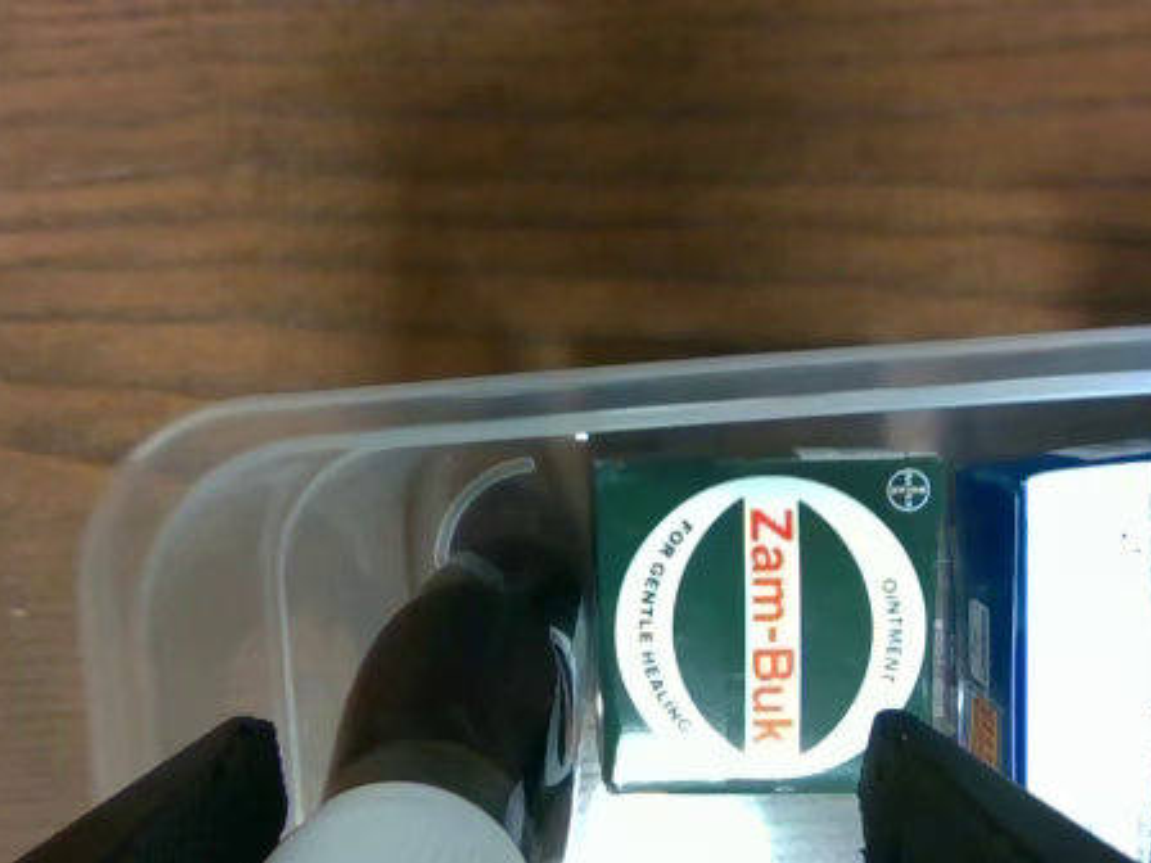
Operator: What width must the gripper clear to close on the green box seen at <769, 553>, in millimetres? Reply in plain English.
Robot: In reality, the green box seen at <769, 553> is 60 mm wide.
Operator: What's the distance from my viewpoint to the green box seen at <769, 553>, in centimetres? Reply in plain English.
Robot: The green box seen at <769, 553> lies at roughly 15.0 cm from the camera.
